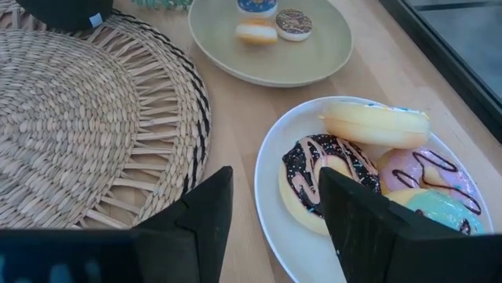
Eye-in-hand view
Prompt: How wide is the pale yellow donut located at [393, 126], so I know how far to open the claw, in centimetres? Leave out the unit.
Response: 3

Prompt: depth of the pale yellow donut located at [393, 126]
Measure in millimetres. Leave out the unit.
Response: 185

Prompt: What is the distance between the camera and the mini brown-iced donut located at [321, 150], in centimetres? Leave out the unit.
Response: 21

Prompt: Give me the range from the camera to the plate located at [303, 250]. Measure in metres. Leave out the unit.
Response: 0.19

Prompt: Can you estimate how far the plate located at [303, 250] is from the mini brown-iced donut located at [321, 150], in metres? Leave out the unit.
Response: 0.08

